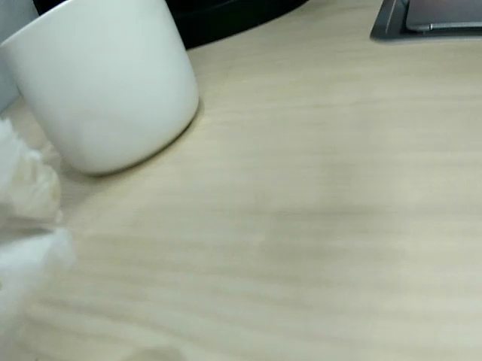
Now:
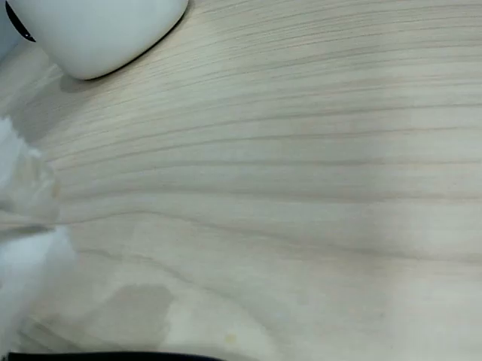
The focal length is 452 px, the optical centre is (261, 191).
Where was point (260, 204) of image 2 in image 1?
out of view
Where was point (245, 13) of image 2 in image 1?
[254, 132]
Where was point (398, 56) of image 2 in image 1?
[404, 222]
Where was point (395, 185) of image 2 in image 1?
out of view
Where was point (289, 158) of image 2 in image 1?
[278, 328]
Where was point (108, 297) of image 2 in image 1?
out of view
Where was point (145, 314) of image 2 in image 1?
out of view
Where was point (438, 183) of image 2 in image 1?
out of view
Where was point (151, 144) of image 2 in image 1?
[145, 274]
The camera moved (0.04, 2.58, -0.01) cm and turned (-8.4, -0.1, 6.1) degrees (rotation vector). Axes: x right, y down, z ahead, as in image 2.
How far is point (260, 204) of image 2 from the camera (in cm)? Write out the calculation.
In image 1: out of view, so can't triangulate
Depth by eye ~ 10.6 cm
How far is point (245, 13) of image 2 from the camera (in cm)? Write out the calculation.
In image 1: (254, 132)
Lens distortion: too large to triangulate
Depth by eye ~ 17.7 cm
